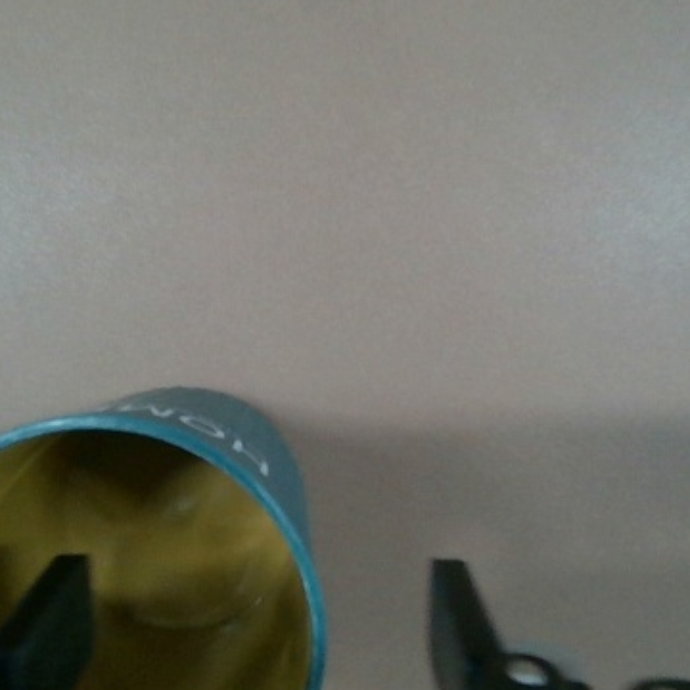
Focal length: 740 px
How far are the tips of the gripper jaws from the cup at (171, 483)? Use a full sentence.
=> Measured at the fingertips, my distance to the cup at (171, 483) is 7.3 cm.
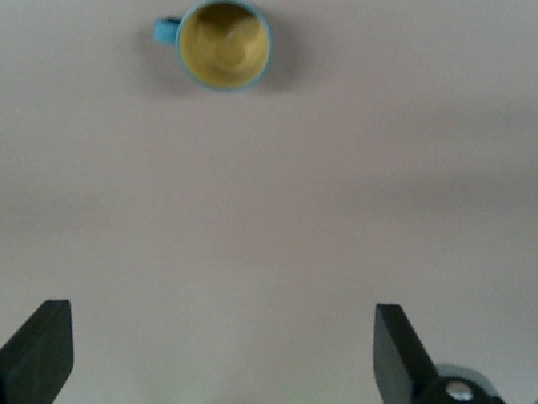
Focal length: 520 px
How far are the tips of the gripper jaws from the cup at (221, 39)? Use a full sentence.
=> Measured at the fingertips, my distance to the cup at (221, 39) is 40.5 cm.
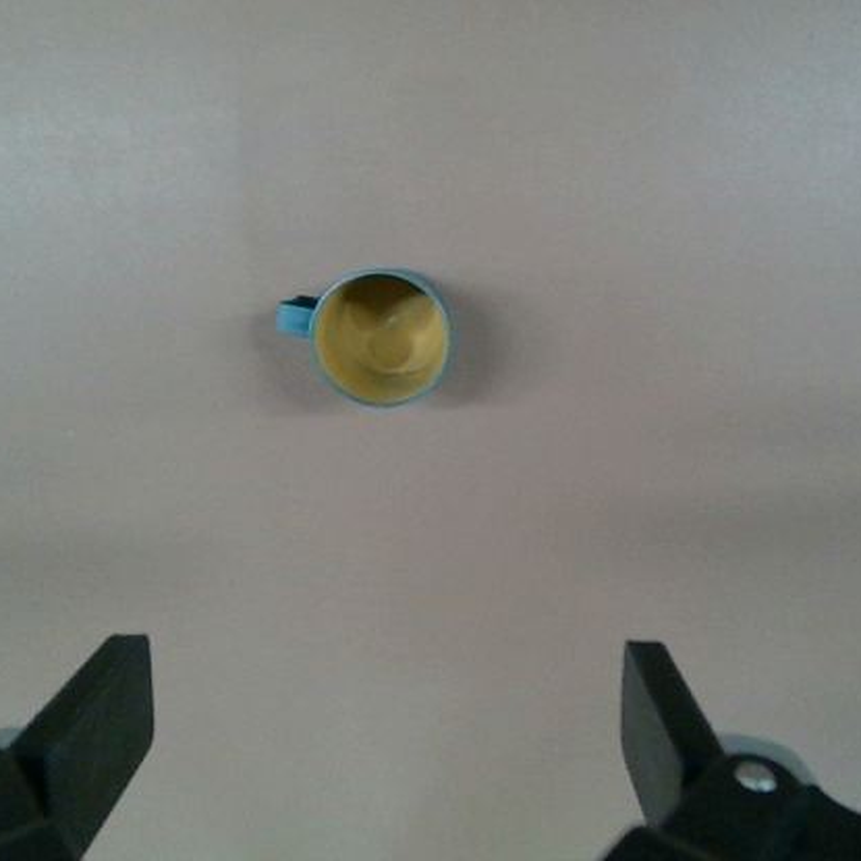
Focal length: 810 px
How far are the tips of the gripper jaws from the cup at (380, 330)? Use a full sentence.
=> Measured at the fingertips, my distance to the cup at (380, 330) is 41.0 cm.
